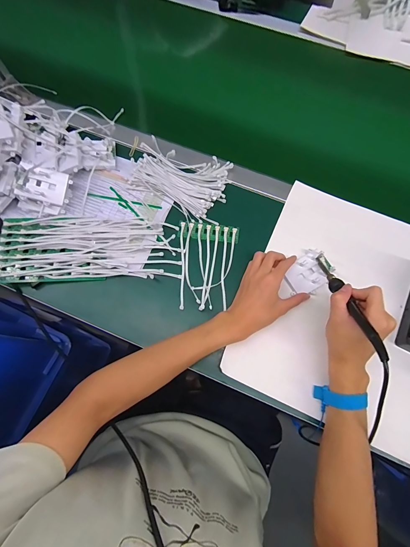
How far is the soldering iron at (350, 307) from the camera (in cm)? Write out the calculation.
Edges: (316, 257), (389, 359)
Actual size across the view ≈ 18.0 cm
Apparent size = √((389 - 316)² + (359 - 257)²) = 125 px
Focal length ≈ 270 px
Distance = focal length · actual size / apparent size = 270 · 18.0 / 125 = 38.9 cm
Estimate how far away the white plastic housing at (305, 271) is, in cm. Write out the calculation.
Edges: (308, 249), (308, 294)
Actual size across the view ≈ 7.7 cm
Apparent size = 294 - 249 = 45 px
Distance = focal length · actual size / apparent size = 270 · 7.7 / 45 = 46.2 cm
